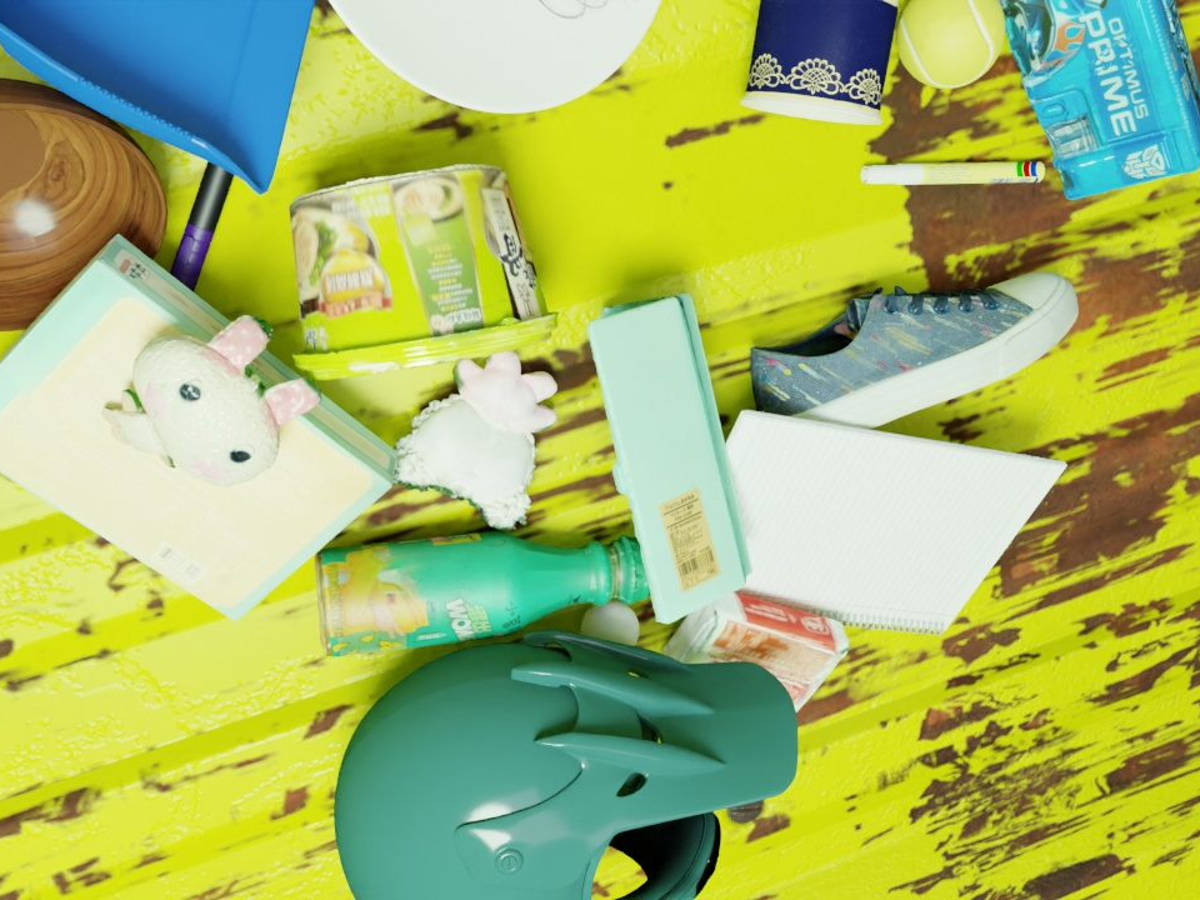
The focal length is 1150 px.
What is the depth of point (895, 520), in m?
0.79
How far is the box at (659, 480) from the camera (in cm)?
69.7
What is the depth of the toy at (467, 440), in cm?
71.7
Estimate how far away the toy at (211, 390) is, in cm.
58.4
